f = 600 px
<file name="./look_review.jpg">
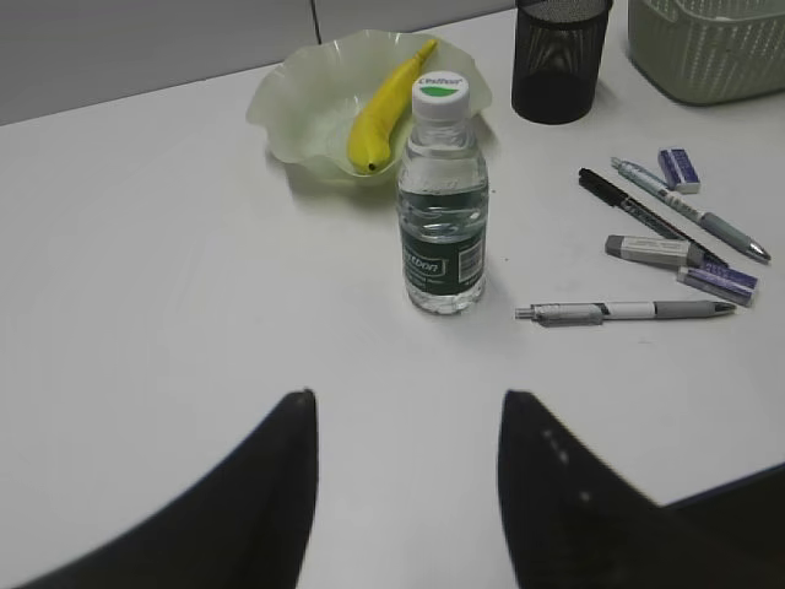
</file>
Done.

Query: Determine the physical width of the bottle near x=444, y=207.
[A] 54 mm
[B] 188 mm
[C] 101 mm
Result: [A]
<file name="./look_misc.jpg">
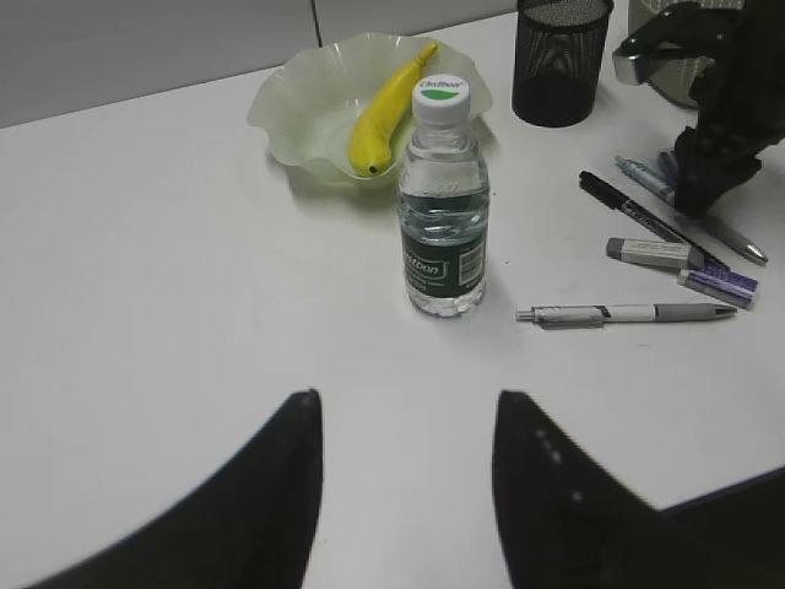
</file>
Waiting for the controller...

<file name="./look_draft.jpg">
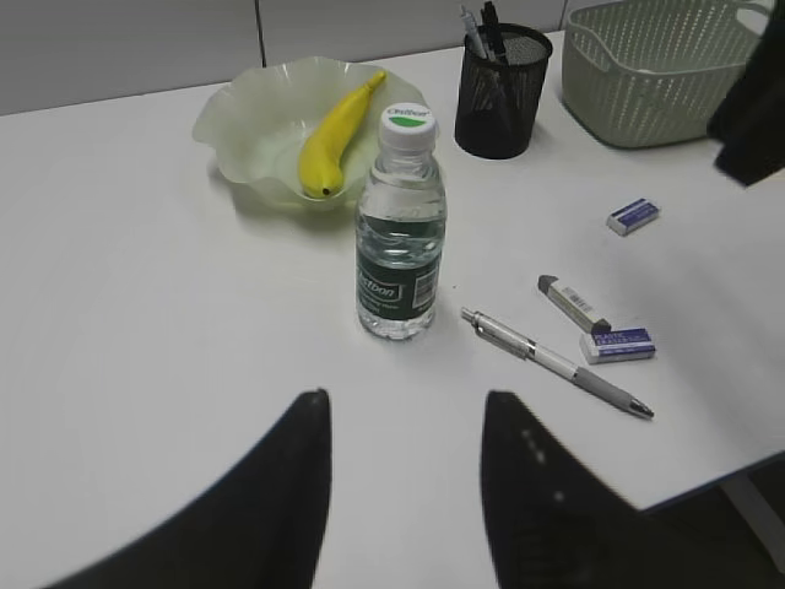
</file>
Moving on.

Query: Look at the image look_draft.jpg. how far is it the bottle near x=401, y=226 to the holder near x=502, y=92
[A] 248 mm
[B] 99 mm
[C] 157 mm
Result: [A]
